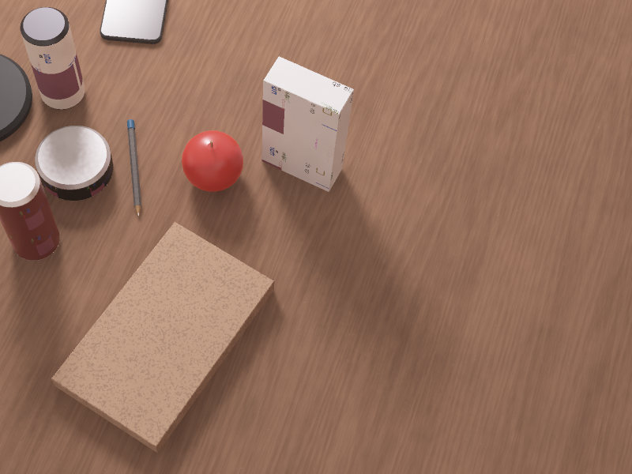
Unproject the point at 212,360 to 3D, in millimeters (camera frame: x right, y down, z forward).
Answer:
(-109, 130, 1118)

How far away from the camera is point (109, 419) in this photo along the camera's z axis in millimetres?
1095

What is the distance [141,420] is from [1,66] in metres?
0.48

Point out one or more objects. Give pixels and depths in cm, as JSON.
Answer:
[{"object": "pencil", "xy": [134, 166], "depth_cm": 123.6}]

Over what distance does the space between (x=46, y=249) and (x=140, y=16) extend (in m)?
0.34

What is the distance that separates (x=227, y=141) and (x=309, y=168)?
0.10m

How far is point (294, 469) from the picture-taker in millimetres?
1095

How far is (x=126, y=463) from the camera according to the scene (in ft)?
3.57

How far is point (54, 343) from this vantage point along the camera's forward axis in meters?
1.14

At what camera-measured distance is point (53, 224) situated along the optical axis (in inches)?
45.47

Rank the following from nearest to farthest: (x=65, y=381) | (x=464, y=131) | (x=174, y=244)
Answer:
(x=65, y=381) < (x=174, y=244) < (x=464, y=131)

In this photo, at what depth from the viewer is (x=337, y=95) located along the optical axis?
110.6 cm

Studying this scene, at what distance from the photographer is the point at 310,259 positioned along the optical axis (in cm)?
120.4

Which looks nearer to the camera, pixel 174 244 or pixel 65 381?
pixel 65 381

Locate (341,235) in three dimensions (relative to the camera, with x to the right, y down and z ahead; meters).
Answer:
(0.030, -0.002, 1.220)

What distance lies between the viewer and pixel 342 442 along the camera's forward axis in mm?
1111

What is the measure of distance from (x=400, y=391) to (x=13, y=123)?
547 mm
